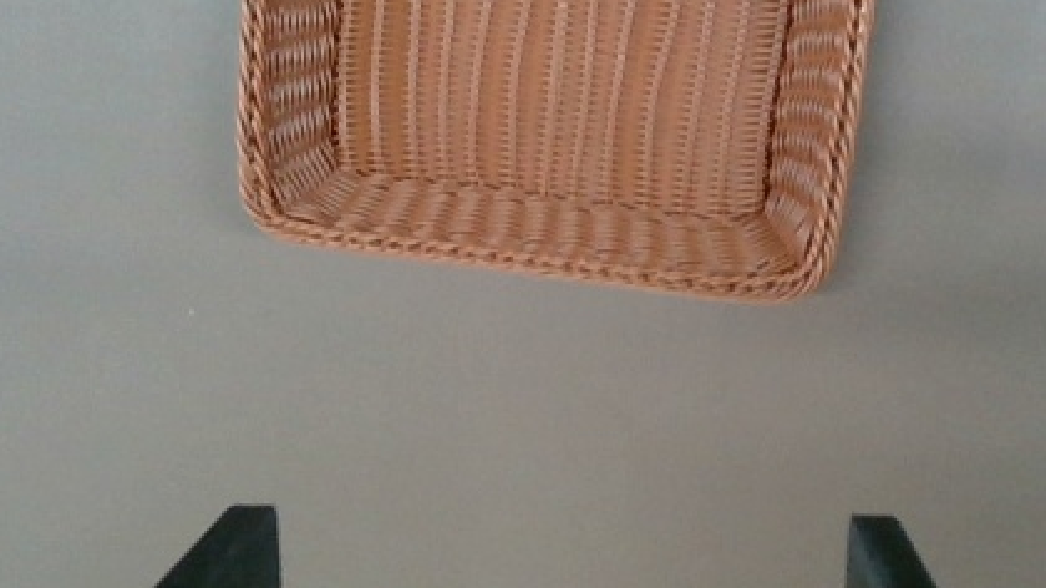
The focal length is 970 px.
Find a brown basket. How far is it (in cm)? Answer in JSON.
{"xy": [544, 48], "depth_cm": 58.9}
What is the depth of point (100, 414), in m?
0.645
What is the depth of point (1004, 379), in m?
0.619
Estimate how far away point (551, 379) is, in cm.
63.0
